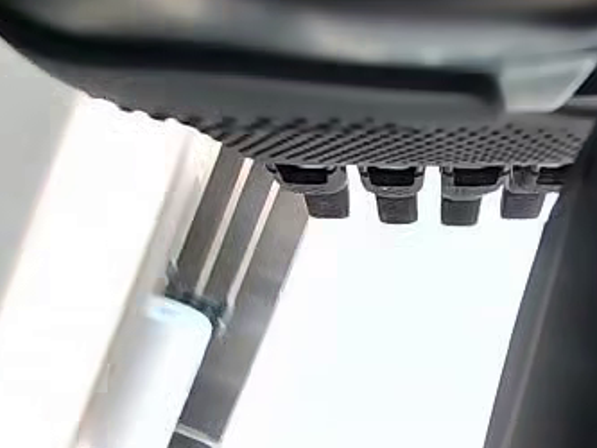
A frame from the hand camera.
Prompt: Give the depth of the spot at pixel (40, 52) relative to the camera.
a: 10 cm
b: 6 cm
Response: b

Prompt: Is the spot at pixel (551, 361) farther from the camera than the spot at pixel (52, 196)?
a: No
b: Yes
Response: a

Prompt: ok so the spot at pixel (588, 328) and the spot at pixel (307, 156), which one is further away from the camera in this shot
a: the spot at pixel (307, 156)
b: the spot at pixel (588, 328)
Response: a

